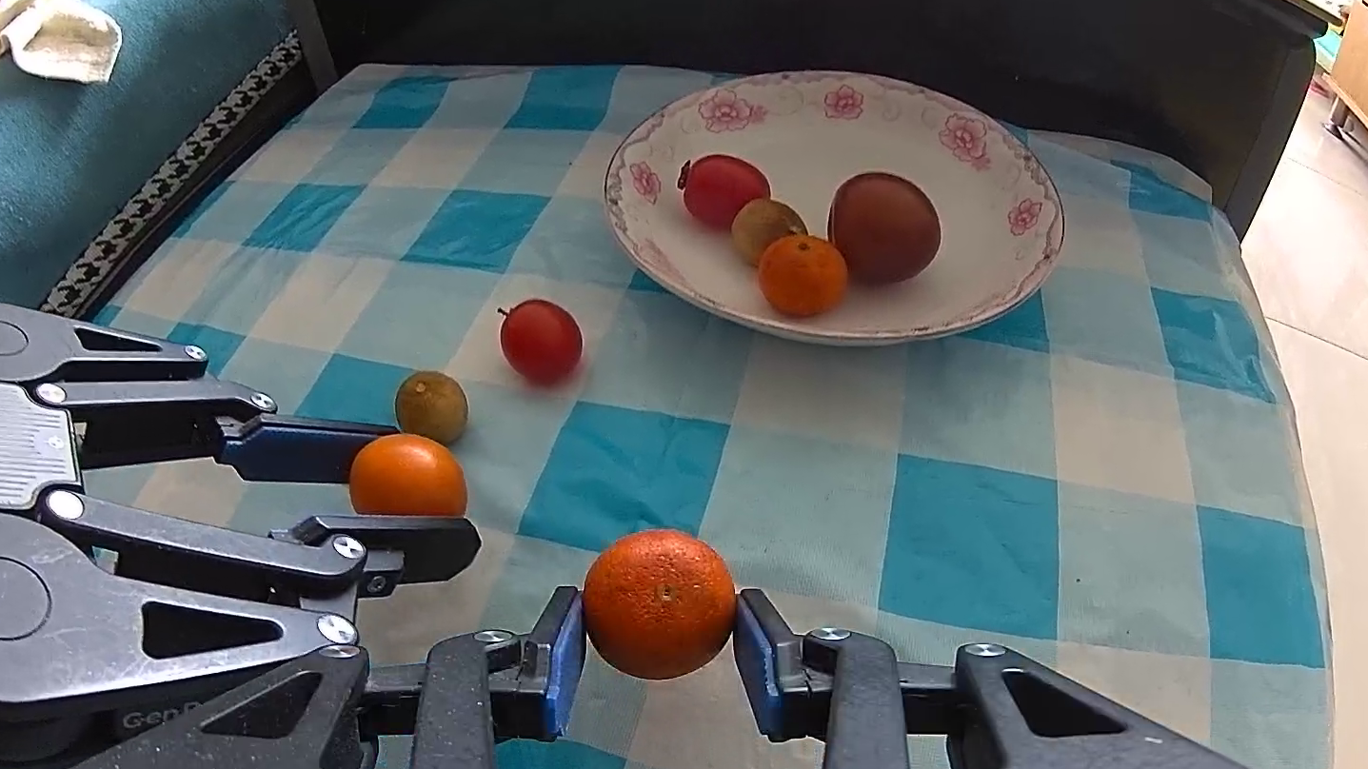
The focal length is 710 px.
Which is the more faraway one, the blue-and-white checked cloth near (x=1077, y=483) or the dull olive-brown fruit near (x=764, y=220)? the dull olive-brown fruit
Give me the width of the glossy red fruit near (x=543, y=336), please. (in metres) 0.029 metres
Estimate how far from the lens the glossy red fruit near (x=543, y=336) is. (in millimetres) 240 millimetres
